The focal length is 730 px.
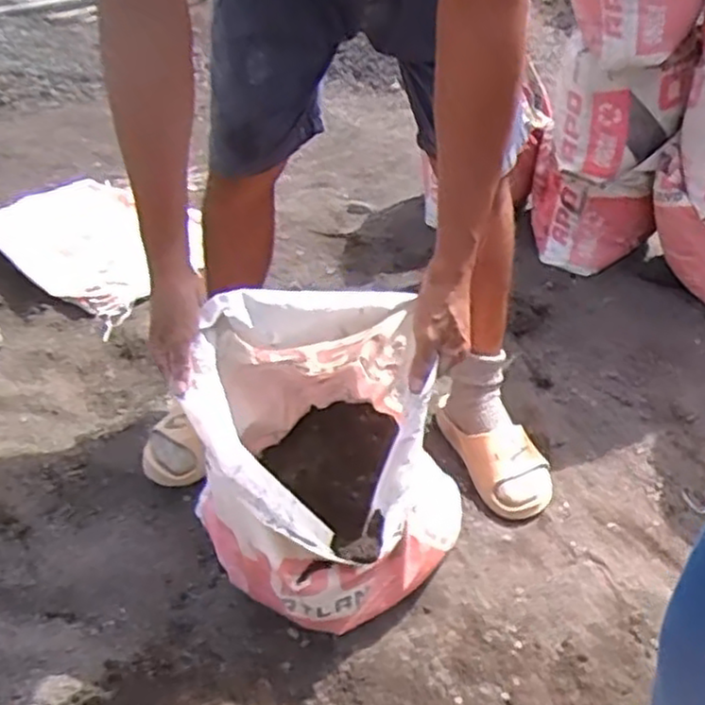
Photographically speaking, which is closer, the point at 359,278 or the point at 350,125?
the point at 359,278

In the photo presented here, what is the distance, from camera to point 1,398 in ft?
4.062

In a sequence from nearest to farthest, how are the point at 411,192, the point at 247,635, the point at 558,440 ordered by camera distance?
the point at 247,635 < the point at 558,440 < the point at 411,192

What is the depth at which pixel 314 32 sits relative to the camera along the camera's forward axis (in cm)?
93.9

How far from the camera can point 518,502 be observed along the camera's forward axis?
1.097m

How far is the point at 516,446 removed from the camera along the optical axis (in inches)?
44.68

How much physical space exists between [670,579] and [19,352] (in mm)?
1219

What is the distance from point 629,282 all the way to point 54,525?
4.169 ft

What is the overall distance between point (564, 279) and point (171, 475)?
101.9 centimetres

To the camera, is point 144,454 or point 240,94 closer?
point 240,94

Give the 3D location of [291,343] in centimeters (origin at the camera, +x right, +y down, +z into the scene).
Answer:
(-7.0, -1.0, 84.7)

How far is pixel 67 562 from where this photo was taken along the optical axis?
1003mm

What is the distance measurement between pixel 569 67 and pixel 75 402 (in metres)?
1.184

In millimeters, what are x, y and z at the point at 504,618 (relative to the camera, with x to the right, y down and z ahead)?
(198, 348, 957)

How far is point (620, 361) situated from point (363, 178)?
1031 millimetres

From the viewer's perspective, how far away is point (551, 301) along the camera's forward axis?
1584mm

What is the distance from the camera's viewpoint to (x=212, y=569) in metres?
1.008

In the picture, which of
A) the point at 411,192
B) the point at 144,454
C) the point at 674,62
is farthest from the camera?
the point at 411,192

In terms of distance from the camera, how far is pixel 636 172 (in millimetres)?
1559

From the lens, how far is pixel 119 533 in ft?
3.473

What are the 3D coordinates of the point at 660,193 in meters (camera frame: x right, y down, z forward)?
(0.637, -0.330, 1.517)

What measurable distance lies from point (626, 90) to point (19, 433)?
4.254 feet

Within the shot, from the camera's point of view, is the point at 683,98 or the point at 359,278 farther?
the point at 359,278
